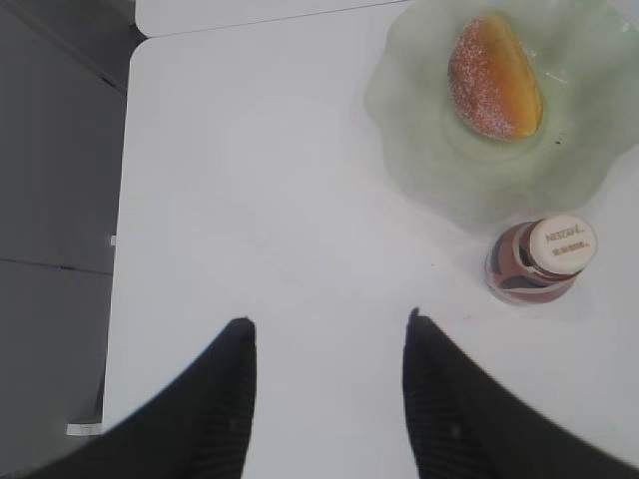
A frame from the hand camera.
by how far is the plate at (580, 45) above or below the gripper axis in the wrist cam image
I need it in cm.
Up by 6.3cm.
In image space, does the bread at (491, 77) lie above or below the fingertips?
Above.
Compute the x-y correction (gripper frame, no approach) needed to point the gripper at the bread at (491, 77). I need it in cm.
Right by 13.2cm, up by 4.0cm.
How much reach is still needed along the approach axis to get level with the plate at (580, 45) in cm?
Around 34.0cm.
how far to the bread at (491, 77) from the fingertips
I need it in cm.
Around 34.0cm.
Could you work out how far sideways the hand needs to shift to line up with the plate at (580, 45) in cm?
Right by 21.3cm.
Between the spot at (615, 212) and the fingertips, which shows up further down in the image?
The fingertips.
